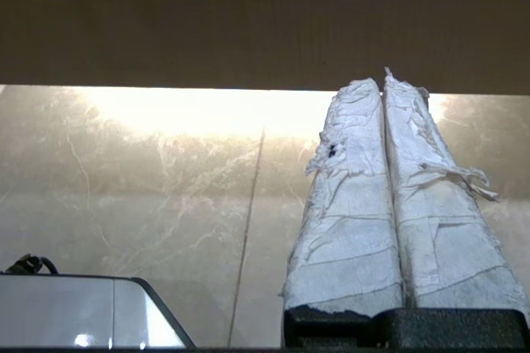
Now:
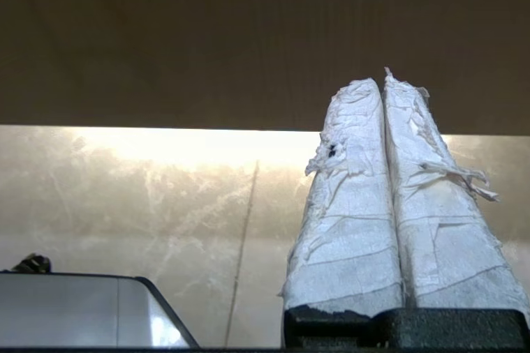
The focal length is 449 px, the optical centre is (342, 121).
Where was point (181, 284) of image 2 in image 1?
[195, 237]
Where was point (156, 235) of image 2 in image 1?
[169, 194]
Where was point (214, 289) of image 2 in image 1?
[225, 241]
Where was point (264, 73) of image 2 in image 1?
[276, 31]
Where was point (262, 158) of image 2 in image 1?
[268, 124]
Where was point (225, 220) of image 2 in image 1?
[234, 180]
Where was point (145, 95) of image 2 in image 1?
[165, 53]
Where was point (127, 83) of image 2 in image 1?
[149, 41]
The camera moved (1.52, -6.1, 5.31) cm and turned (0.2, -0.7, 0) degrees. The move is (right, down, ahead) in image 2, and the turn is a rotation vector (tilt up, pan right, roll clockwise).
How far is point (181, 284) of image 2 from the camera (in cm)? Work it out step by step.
Match in image 1: (195, 237)
Lens distortion: small
With the camera's turn undone = (195, 237) rotated by (-0.2, 0.7, 0) degrees = (201, 238)
Disparity in y = 238 − 284 = -46 px
Pixels from centre = 238 − 121 = 117 px
Depth = (focal length × move down − pixels from centre × move ahead) / disparity = (449 × (-6.1) − 117 × 5.31) / (-46) = (-2738.9 − 621.27) / (-46) = -3360.17 / (-46) = 73.0 cm
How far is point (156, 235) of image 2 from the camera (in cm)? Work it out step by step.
Match in image 1: (169, 194)
Lens distortion: small
With the camera's turn undone = (169, 194) rotated by (-0.2, 0.7, 0) degrees = (175, 195)
Disparity in y = 195 − 235 = -40 px
Pixels from centre = 195 − 121 = 74 px
Depth = (focal length × move down − pixels from centre × move ahead) / disparity = (449 × (-6.1) − 74 × 5.31) / (-40) = (-2738.9 − 392.94) / (-40) = -3131.84 / (-40) = 78.3 cm
